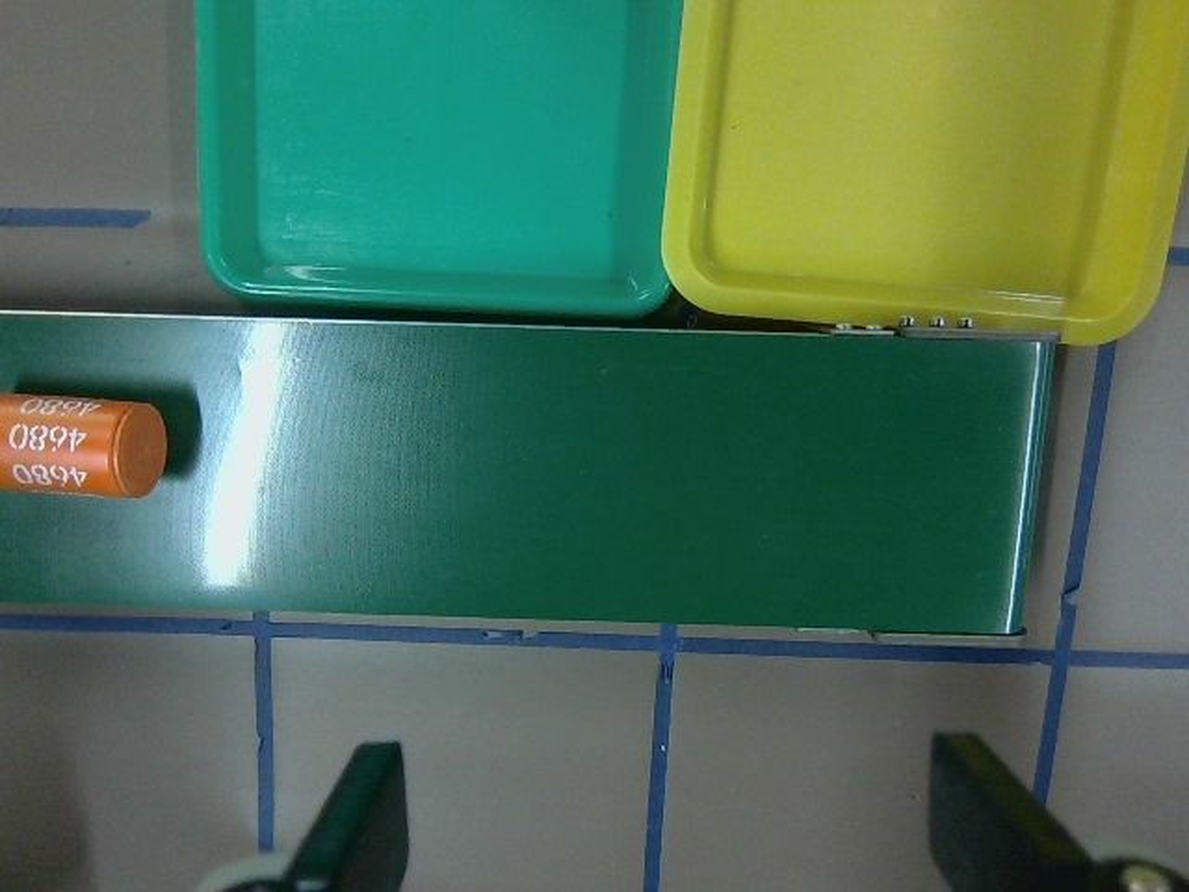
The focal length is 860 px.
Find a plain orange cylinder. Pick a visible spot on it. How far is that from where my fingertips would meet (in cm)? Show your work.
Where the fingertips would meet: at (661, 757), depth ≈ 16.0 cm
Plain orange cylinder: at (64, 445), depth ≈ 40.0 cm
Ahead = object depth - fingertip depth = 40.0 - 16.0 = 24.0 cm
Right of the fingertips ≈ -26.0 cm
Down from the fingertips ≈ -5.8 cm
Distance = √(ahead² + right² + down²) = √(24.0² + (-26.0)² + (-5.8)²) = 35.9 cm
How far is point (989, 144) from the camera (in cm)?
46.5
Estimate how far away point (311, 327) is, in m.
0.420
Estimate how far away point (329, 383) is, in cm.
42.5
